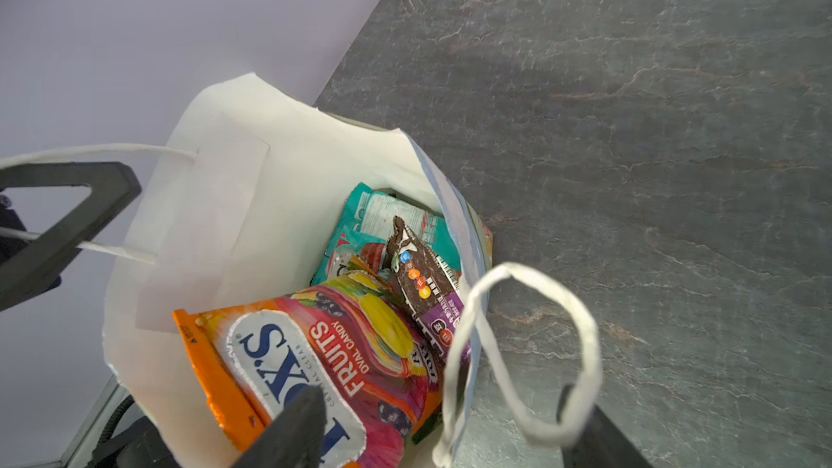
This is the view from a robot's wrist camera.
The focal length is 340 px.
Question: If one sentence says the bag at pixel <238, 212> is not left of centre and another says the bag at pixel <238, 212> is not right of centre, which sentence is wrong, the second or the first?
Answer: the first

Question: Which of right or left would make the claim 'the orange pack isn't on the gripper's ___' the truth, judging by the camera view?
Answer: right

